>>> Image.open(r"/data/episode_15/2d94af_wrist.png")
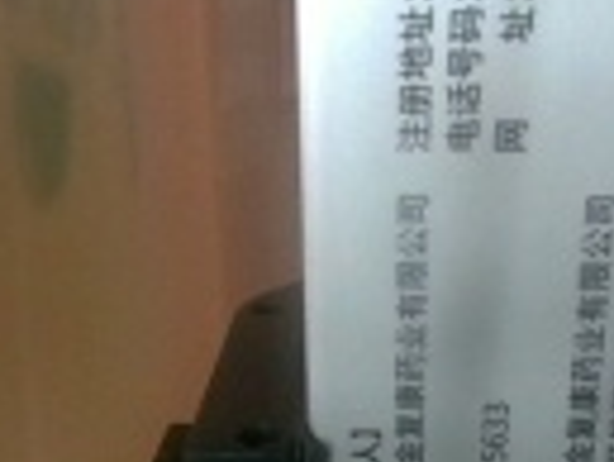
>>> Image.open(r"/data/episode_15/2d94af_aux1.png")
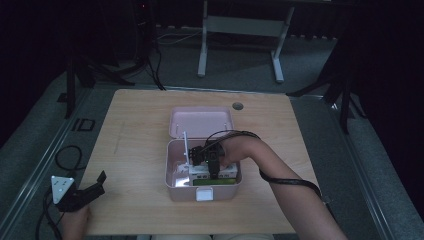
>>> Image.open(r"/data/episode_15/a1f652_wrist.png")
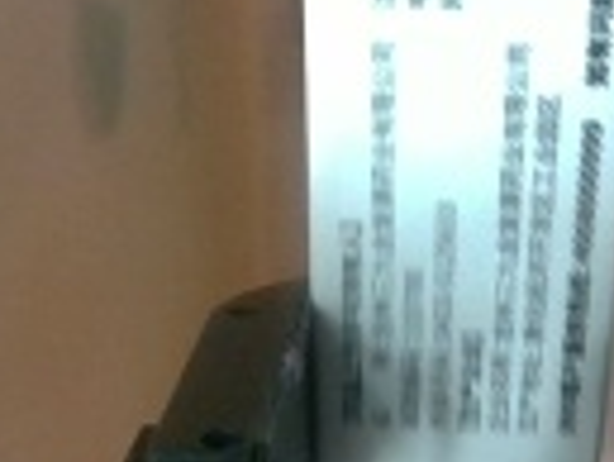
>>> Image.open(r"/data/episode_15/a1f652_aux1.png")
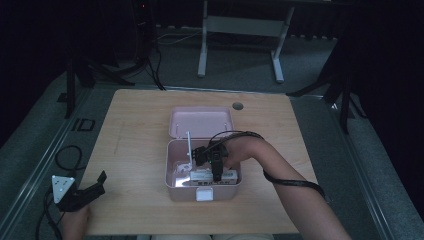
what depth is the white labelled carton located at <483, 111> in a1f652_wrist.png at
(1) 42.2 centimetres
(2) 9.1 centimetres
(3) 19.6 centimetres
2
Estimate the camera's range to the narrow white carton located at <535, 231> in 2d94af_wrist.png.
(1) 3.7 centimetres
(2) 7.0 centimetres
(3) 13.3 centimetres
2
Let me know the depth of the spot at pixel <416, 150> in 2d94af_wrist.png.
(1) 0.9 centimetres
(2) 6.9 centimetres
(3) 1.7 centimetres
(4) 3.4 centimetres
2
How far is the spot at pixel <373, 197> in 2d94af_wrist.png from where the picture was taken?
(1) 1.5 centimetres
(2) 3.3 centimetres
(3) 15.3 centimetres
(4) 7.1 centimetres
4
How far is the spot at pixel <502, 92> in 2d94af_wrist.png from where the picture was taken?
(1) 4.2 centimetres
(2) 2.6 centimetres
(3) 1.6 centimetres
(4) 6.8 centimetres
4
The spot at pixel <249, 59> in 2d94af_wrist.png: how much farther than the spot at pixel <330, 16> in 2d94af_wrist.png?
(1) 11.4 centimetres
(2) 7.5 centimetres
1
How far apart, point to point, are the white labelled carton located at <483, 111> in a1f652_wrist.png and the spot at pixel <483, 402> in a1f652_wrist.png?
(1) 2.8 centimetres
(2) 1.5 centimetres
1
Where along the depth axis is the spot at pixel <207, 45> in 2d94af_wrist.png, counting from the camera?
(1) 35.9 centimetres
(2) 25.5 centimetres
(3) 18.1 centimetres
3
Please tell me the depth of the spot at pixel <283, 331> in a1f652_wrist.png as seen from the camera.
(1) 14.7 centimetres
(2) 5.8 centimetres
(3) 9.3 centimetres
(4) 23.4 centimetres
3
